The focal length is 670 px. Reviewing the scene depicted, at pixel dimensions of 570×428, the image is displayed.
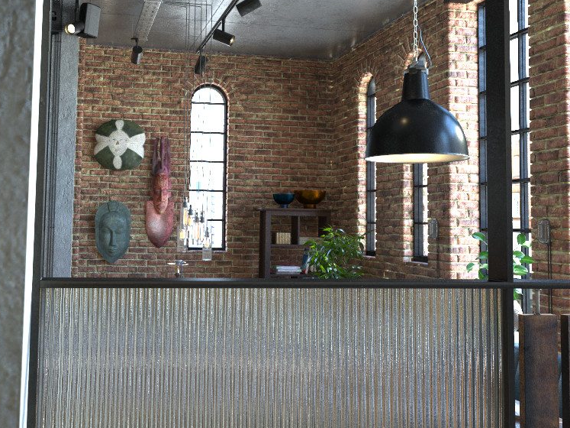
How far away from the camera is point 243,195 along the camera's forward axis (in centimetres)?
711

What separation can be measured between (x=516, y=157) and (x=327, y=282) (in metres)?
4.23

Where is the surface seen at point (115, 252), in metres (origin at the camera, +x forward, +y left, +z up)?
(6.64, 1.69, -0.39)

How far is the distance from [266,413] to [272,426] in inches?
0.9

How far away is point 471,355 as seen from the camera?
1.11m

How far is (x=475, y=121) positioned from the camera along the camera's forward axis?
17.3ft

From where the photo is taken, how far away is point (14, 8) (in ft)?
2.51

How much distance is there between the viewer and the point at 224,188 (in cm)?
714

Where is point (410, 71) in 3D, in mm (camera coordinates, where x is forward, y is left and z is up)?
(3580, -644, 743)

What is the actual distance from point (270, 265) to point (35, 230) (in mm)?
6340

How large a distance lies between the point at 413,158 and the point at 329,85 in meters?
3.72

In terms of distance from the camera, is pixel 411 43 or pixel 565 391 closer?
pixel 565 391

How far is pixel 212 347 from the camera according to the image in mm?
980

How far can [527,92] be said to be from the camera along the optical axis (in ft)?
15.8

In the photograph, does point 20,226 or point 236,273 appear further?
point 236,273

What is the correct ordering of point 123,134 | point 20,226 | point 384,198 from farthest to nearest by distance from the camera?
point 123,134 > point 384,198 > point 20,226

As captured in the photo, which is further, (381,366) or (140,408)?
(381,366)

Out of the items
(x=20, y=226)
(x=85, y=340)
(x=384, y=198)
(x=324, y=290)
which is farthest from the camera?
(x=384, y=198)

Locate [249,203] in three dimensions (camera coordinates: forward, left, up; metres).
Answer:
(7.13, 0.37, 0.11)

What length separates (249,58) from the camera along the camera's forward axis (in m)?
7.15

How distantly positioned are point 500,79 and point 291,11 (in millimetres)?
4834

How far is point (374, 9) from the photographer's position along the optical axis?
5724 millimetres

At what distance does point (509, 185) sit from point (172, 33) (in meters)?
5.64
